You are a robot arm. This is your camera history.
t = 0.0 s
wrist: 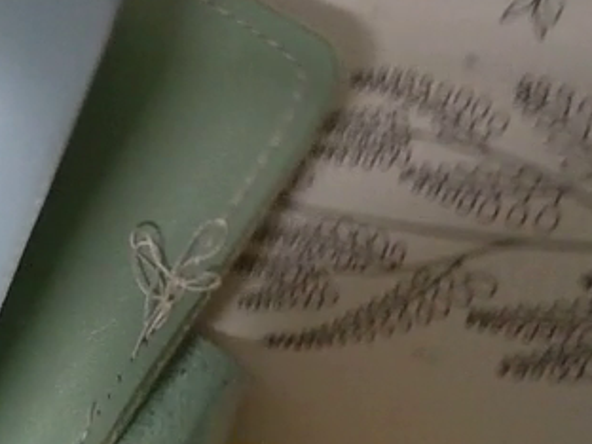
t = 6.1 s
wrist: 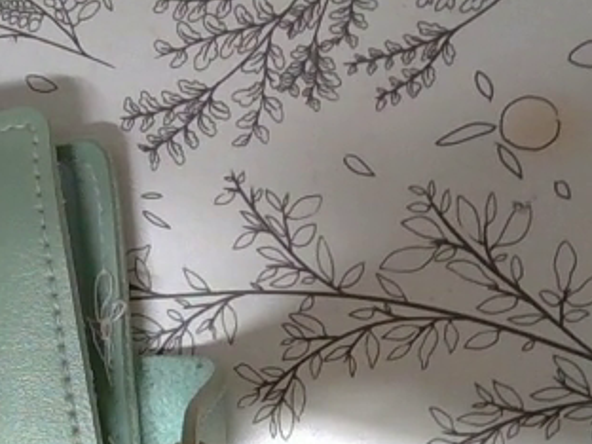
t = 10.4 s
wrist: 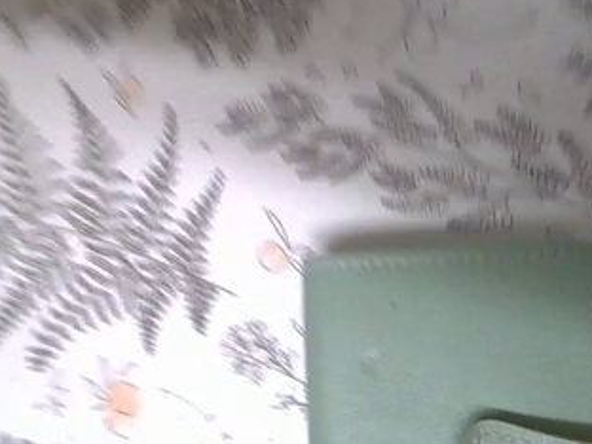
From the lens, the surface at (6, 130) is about 0.25 meters away.
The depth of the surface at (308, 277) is 0.21 meters.
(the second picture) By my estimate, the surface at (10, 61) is 0.14 meters from the camera.
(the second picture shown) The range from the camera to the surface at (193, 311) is 0.14 meters.
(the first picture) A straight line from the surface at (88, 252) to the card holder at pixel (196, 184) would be 0.02 meters long.
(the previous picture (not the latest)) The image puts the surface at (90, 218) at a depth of 0.14 meters.
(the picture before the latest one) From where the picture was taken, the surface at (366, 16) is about 0.13 meters away.
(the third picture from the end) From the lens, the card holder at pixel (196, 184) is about 0.09 meters away.
